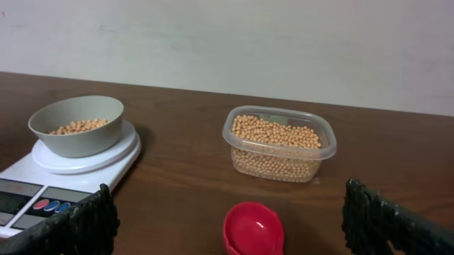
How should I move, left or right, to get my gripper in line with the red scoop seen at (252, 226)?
right
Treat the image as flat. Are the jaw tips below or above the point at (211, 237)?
above
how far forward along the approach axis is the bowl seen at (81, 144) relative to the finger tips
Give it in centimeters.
18.8 cm
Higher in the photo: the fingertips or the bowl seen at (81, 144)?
the bowl seen at (81, 144)
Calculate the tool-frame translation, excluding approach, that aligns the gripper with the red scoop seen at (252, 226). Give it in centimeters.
right by 3.2 cm, then down by 14.8 cm
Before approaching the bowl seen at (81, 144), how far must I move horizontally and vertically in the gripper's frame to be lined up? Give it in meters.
left by 0.189 m, then down by 0.075 m
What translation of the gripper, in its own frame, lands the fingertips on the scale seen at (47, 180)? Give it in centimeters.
left by 23.3 cm, then down by 11.8 cm, then forward by 16.8 cm
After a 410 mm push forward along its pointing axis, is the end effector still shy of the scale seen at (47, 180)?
no
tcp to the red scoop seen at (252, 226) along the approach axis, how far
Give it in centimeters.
12.5 cm
